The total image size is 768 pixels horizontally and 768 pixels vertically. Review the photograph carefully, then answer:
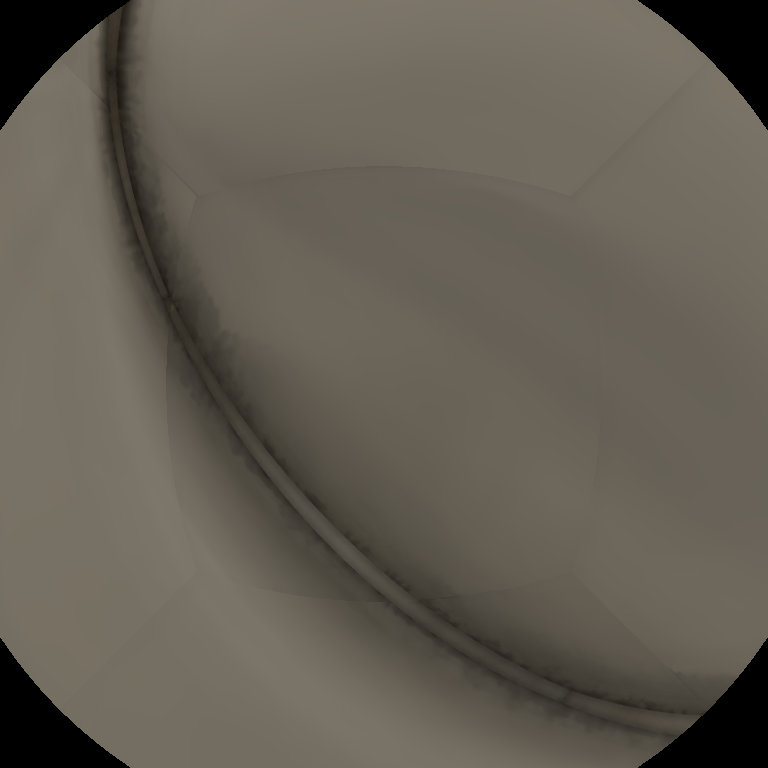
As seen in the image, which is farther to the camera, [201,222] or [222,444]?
[222,444]

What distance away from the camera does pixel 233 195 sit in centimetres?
10.0

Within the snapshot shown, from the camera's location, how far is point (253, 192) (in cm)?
8.7

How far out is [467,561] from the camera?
0.156m

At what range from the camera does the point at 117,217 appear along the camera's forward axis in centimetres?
24.6

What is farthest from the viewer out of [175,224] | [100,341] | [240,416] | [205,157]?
[240,416]

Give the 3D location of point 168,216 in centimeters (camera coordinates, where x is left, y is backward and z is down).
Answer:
(31.5, -26.5, -24.5)

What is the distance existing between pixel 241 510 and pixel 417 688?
136mm

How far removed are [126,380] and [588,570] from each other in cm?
19.6

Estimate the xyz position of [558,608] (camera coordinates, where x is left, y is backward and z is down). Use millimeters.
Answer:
(-106, -105, 137)

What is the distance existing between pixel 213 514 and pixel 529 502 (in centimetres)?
11.5

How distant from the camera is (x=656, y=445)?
0.120 ft

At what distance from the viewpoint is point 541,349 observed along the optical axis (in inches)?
1.93

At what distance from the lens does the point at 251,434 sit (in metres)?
1.428

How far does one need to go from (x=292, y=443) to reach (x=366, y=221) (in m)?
0.365

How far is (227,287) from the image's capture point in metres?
0.188

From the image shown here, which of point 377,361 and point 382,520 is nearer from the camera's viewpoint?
point 377,361

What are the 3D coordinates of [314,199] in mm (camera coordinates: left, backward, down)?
(21, -68, -55)

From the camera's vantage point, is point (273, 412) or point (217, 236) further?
point (273, 412)

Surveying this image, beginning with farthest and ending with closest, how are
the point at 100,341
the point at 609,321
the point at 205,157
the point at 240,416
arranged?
the point at 240,416, the point at 205,157, the point at 100,341, the point at 609,321

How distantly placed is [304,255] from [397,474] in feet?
0.380

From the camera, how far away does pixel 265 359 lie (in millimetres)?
213

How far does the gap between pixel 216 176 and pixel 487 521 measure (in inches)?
8.65
